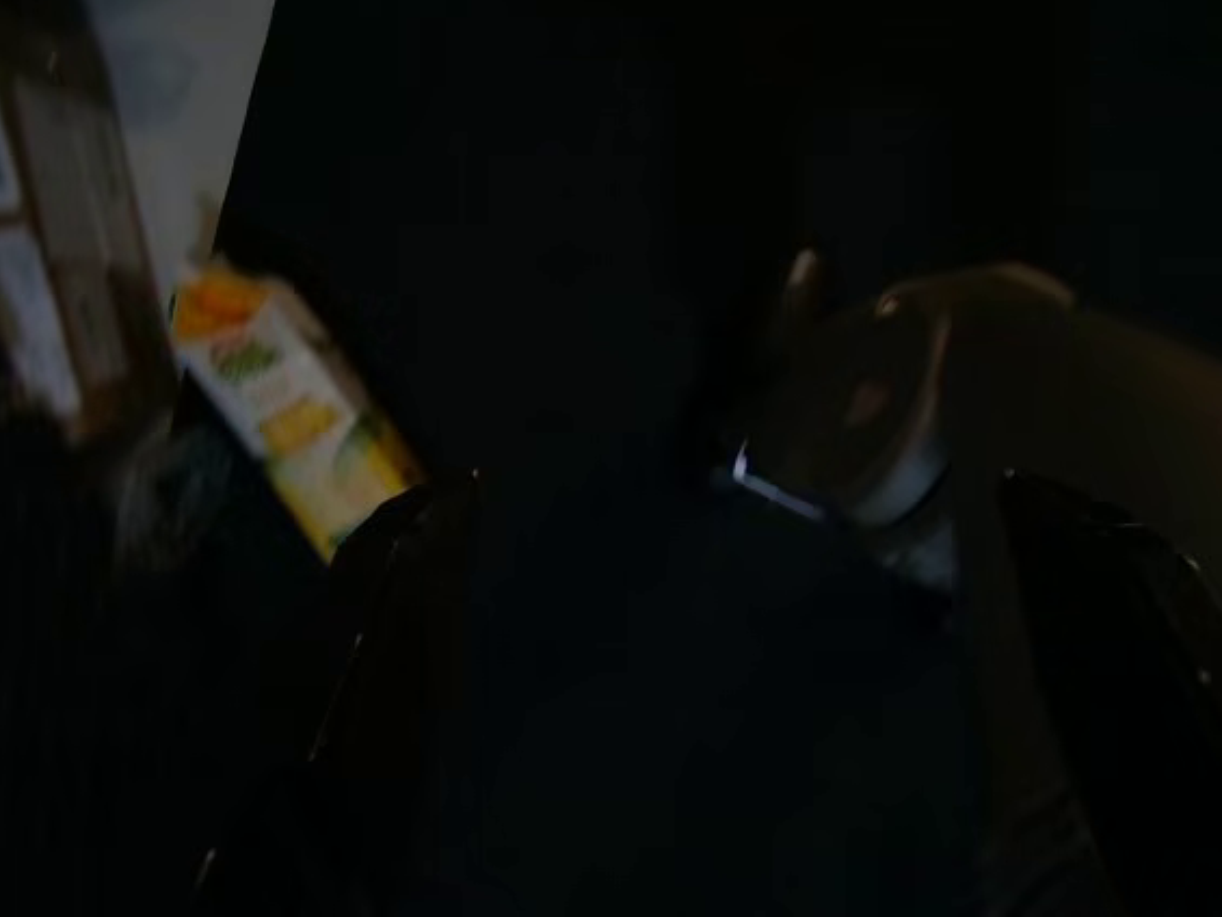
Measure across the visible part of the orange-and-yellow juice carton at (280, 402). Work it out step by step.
Real size: about 7.5 cm
Edges: (237, 432), (340, 361)
Size in the image = sqrt((340 - 237)^2 + (432 - 361)^2) = 125 px
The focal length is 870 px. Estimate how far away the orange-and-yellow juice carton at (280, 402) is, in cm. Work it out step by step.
Distance = focal length * real size / size in the image = 870 * 7.5 / 125 = 52.2 cm
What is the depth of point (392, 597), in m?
0.08
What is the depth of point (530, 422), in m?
0.60
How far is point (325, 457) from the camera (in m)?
0.52
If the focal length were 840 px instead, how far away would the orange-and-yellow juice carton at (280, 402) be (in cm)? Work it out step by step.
Distance = focal length * real size / size in the image = 840 * 7.5 / 125 = 50.4 cm
